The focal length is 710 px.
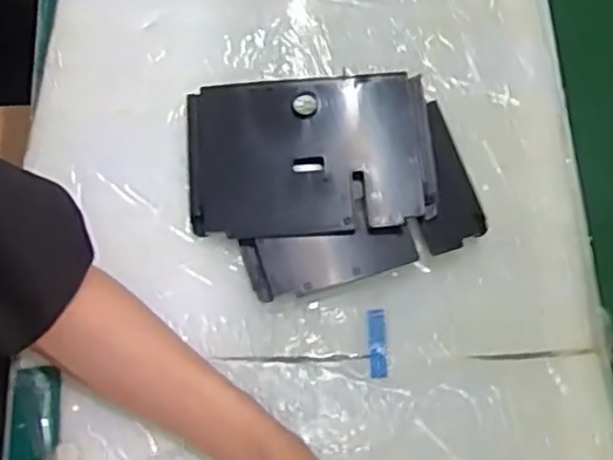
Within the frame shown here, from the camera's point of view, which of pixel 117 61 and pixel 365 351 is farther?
pixel 117 61

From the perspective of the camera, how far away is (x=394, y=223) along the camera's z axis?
1.737 feet

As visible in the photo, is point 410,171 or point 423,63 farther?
point 423,63

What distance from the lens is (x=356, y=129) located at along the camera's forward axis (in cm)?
54.7

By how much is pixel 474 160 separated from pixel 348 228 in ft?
0.400

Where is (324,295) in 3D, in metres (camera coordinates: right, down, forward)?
(0.013, 0.048, 0.530)

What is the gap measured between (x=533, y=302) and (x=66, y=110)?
39.3 cm

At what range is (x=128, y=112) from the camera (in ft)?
1.860

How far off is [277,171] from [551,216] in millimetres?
217

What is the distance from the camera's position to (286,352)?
1.698 feet

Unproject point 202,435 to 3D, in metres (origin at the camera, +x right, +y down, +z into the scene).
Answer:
(-0.067, 0.131, 0.455)

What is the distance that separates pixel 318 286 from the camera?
52.1cm

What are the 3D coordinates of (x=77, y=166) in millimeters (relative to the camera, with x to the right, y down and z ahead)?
(-178, -50, 553)

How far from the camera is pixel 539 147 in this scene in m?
0.581

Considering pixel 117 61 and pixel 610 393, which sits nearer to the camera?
pixel 610 393

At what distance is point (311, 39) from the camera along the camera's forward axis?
597 millimetres

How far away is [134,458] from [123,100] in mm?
274

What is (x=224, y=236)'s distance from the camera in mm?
541

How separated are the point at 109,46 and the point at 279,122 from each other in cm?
16.0

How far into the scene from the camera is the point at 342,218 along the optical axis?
531mm

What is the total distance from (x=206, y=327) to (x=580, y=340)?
0.276m
